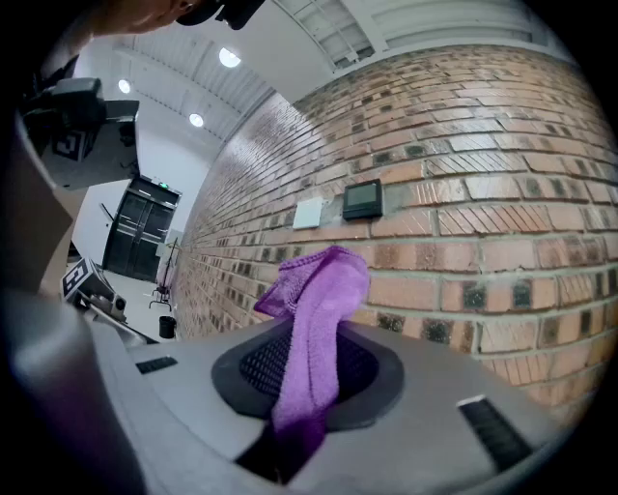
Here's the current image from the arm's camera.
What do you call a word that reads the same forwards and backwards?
It is called a palindrome.
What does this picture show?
A wide-angle view from a gripper shows a purple cloth in front of a brick wall, with a dark door and ceiling lights in the background.
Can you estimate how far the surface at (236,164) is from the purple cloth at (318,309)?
169.1 centimeters
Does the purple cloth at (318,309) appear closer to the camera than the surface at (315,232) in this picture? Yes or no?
yes
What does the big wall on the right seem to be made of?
Brick with pale mortar
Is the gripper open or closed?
The gripper looks closed on the cloth, though its fingertips are hard to see clearly.
